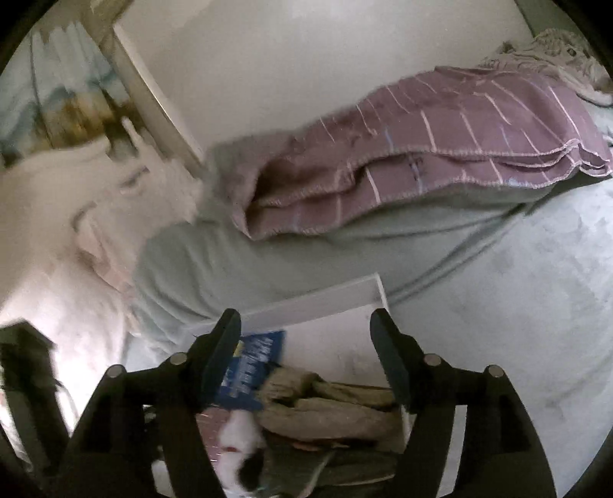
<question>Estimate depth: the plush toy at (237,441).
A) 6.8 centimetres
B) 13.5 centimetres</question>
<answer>B)</answer>
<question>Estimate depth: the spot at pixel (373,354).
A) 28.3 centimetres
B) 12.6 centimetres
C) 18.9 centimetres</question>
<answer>C)</answer>
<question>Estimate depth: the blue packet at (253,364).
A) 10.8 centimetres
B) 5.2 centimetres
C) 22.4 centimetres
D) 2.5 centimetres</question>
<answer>C)</answer>
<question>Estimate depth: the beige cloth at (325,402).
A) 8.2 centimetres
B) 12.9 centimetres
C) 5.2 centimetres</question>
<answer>B)</answer>
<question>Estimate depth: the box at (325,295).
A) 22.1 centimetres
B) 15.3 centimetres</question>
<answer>A)</answer>
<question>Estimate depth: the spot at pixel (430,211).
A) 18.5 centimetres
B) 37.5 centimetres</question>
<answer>A)</answer>
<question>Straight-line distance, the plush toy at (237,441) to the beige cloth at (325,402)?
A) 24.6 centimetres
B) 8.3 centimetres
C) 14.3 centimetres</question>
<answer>B)</answer>
